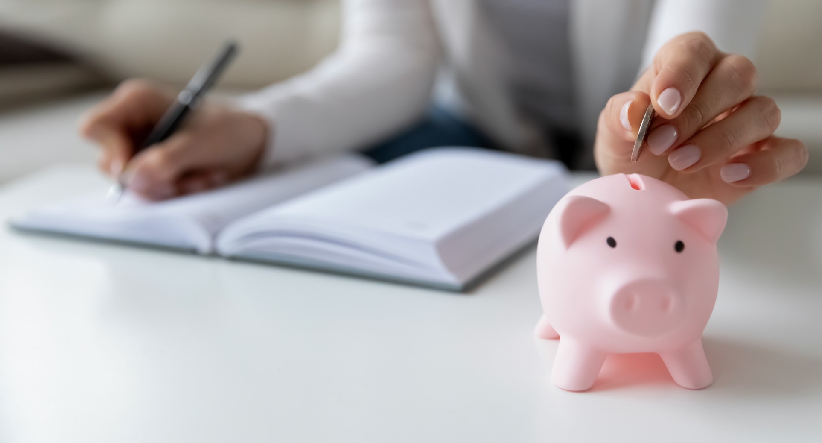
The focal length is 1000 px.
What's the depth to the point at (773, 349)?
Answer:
Roughly 40.5 centimeters from the viewpoint.
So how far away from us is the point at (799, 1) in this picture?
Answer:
The camera is 76.7 centimeters from the point at (799, 1).
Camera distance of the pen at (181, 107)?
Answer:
Depth: 63.6 centimeters.
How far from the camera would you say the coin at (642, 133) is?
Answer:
It's about 37.7 centimeters away.
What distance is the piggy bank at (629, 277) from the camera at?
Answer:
Maybe 35.5 centimeters.
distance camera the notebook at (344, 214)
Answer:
51.1 centimeters or so.
